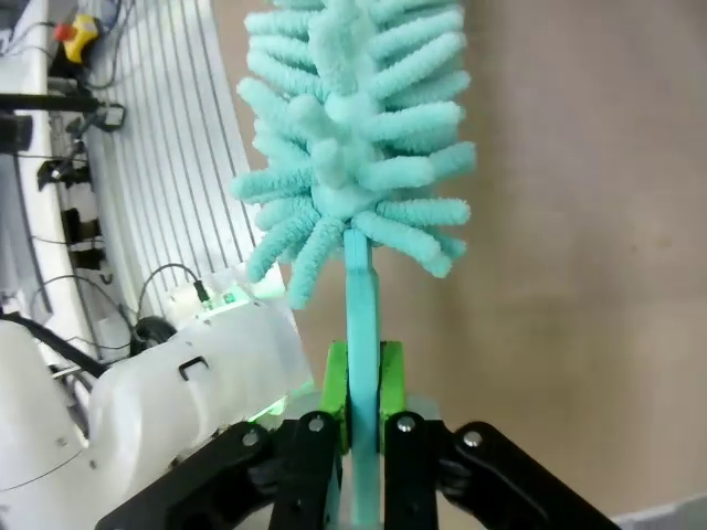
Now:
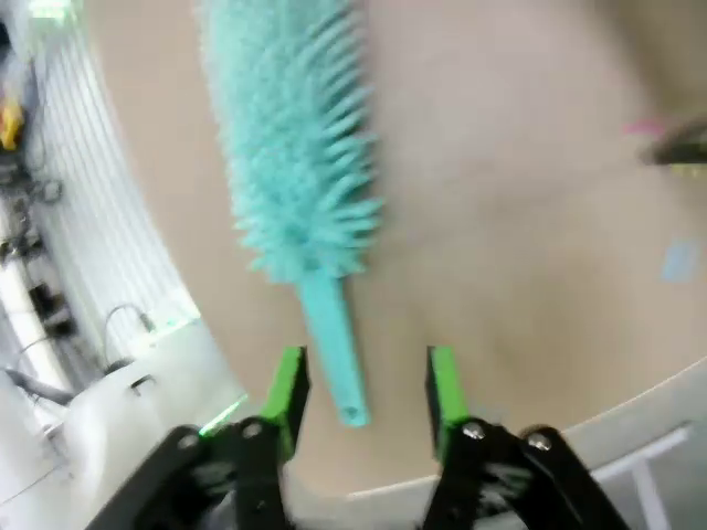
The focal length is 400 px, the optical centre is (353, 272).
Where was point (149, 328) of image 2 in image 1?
[202, 298]
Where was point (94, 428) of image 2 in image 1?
[130, 412]
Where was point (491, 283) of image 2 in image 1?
[640, 358]
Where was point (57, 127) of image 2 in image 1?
[135, 49]
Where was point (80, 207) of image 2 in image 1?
[143, 140]
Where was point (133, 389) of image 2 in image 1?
[180, 370]
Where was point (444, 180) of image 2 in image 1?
[632, 242]
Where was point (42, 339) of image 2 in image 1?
[67, 276]
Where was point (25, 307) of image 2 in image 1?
[55, 237]
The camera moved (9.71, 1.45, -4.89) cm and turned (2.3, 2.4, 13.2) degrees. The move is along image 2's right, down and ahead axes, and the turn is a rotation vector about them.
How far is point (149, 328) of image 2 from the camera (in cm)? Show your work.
Same point in image 1: (202, 298)
Lens distortion: too large to triangulate
Estimated depth ~ 55.6 cm
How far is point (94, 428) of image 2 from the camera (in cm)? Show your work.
Same point in image 1: (130, 412)
Lens distortion: too large to triangulate
Estimated depth ~ 33.3 cm
